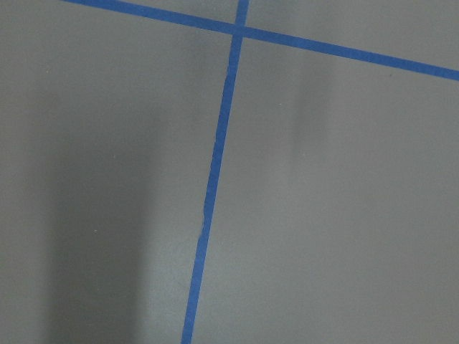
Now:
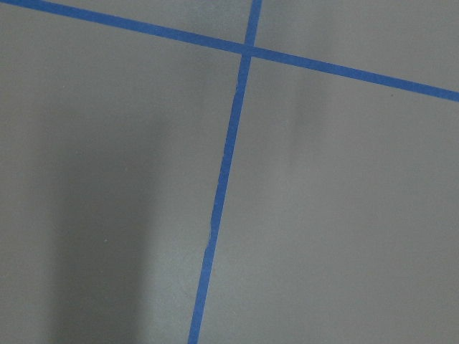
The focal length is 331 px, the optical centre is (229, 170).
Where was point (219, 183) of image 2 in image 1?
[211, 169]
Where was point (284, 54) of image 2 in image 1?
[277, 34]
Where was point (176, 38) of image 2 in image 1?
[163, 19]
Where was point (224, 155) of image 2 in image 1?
[216, 140]
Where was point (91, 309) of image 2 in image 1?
[82, 301]
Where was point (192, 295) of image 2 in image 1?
[186, 285]
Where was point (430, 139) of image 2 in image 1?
[431, 120]
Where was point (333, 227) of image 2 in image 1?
[331, 213]
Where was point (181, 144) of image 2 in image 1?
[171, 130]
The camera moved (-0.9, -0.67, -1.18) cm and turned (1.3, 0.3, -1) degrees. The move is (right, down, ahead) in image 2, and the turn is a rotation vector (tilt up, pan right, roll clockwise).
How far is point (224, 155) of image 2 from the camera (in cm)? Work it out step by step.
Match in image 1: (216, 140)
Lens distortion: small
Corrected for the turn = (216, 140) rotated by (-1.3, -0.3, 1) degrees = (215, 147)
Parallax in x = 215 - 224 = -9 px, too small to triangulate
Depth by eye ~ 34.1 cm
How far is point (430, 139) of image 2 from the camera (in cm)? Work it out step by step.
Match in image 1: (431, 120)
Lens distortion: small
Corrected for the turn = (431, 120) rotated by (-1.3, -0.3, 1) degrees = (429, 131)
Parallax in y = 131 - 139 = -8 px, too small to triangulate
Depth by eye ~ 36.3 cm
